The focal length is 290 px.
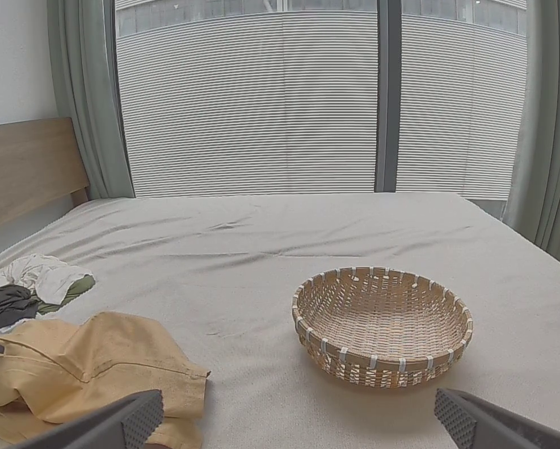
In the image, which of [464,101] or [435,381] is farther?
[464,101]

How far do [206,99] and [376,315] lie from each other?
4.361 feet

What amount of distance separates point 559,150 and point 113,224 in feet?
6.759

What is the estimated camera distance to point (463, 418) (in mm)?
70

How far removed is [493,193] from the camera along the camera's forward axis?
1317 millimetres

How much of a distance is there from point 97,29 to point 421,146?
5.523ft

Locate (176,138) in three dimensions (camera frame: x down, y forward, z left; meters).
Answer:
(-0.450, 1.489, 0.542)

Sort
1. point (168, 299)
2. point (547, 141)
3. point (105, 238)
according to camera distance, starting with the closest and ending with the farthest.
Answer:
point (168, 299) < point (105, 238) < point (547, 141)

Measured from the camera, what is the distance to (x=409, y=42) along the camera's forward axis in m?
1.158

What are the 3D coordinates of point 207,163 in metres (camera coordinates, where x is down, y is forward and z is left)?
(-0.319, 1.515, 0.379)

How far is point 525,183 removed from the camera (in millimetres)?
1163

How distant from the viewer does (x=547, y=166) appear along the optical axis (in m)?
1.107

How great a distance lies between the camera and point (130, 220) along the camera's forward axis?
44.15 inches

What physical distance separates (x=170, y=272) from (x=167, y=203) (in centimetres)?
70.9

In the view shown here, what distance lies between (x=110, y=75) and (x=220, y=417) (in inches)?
63.20

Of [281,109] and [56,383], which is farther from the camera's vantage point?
[281,109]

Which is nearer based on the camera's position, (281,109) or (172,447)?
(172,447)

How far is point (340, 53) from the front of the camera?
4.302ft

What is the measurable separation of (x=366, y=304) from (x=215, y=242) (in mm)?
506

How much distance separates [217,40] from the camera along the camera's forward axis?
52.22 inches

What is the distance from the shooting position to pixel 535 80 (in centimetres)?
101.1

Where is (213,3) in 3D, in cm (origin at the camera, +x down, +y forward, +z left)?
(-109.4, 126.6, 34.3)

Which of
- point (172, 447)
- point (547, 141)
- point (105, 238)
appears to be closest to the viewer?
point (172, 447)
